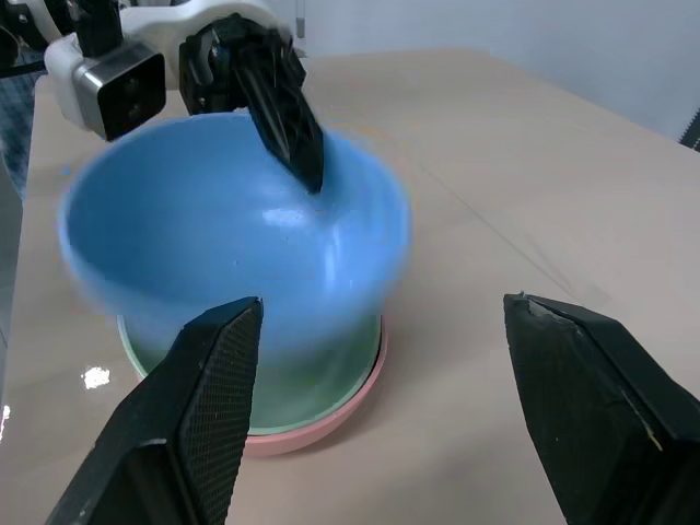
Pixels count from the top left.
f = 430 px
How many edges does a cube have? Twelve edges
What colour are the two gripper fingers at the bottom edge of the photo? The gripper fingers are black.
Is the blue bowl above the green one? Yes, it is
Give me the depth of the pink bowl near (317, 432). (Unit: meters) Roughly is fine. Looks like 0.20m.
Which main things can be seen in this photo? Bowls, a table, and robot grippers
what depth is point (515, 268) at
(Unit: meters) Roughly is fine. Estimated at 0.37m.
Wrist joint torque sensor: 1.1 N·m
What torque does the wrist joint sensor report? The wrist joint sensor reports a torque of 1.1 N·m.
